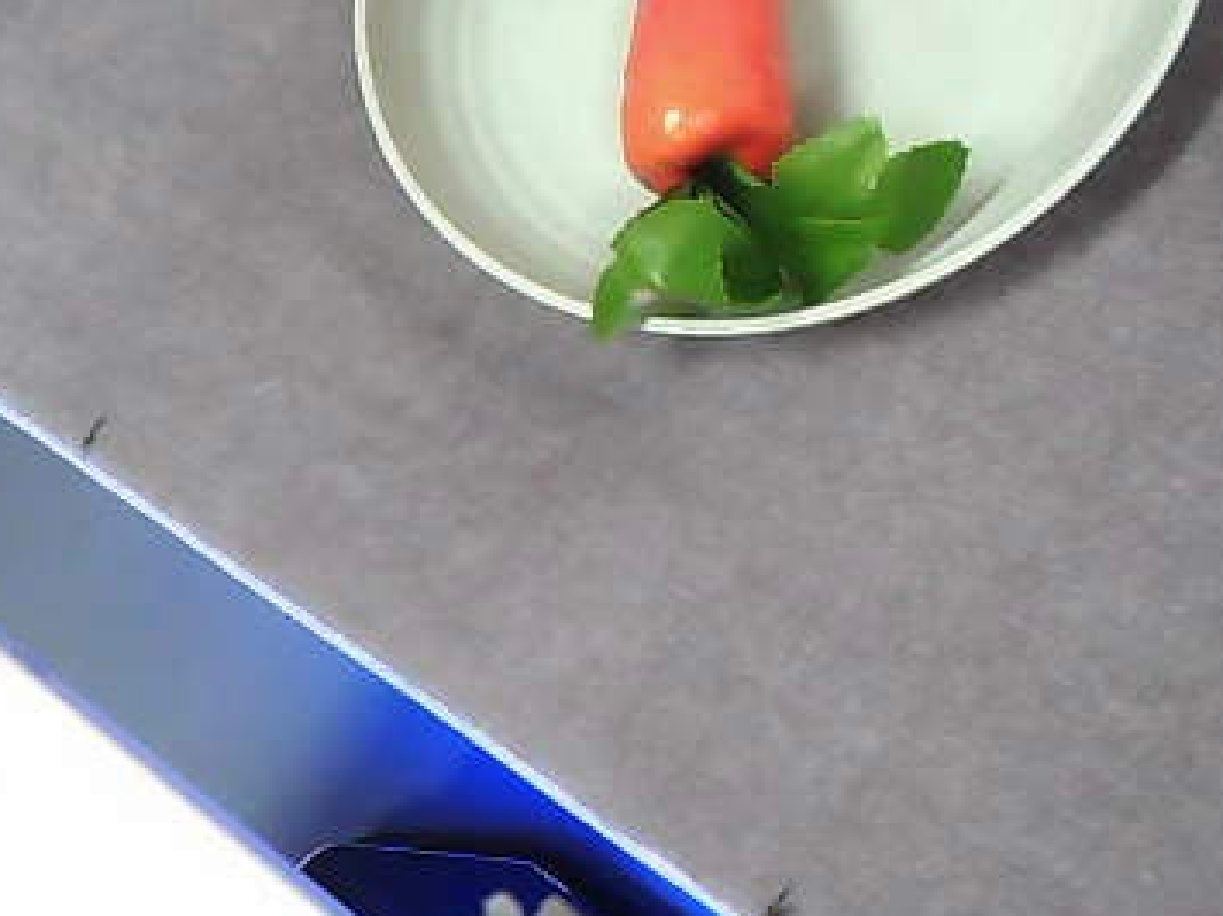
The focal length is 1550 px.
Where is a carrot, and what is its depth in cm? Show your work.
Position in the image: (704, 70)
Opposite edges: (639, 12), (780, 12)
Span in the image = 780 - 639 = 141 px
Real span ≈ 3.2 cm
Depth = focal length × real span / span in the image = 1550 × 3.2 / 141 = 35.2 cm
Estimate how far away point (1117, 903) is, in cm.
31.4
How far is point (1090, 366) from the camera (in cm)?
34.2
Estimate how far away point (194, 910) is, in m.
0.380
